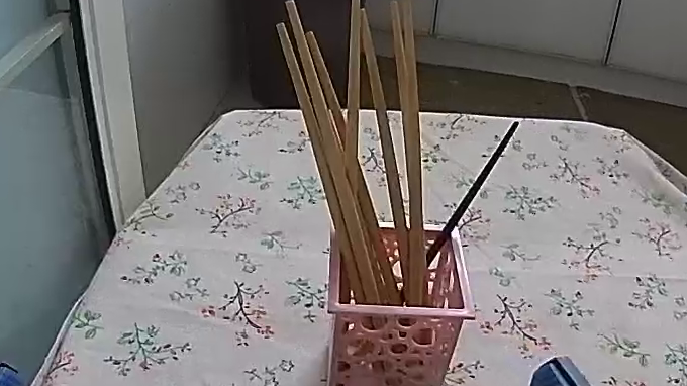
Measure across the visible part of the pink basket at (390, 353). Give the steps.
True span ≈ 6.8 cm
Opposite edges: (333, 324), (460, 327)
Apparent span = √((460 - 333)² + (327 - 324)²) = 127 px
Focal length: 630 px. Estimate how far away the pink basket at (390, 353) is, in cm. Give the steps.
Depth = focal length × true span / apparent span = 630 × 6.8 / 127 = 33.7 cm
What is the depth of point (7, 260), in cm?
39.3
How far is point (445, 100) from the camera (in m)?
1.237
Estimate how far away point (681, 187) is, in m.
0.661
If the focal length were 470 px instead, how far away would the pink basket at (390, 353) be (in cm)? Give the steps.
Depth = focal length × true span / apparent span = 470 × 6.8 / 127 = 25.2 cm
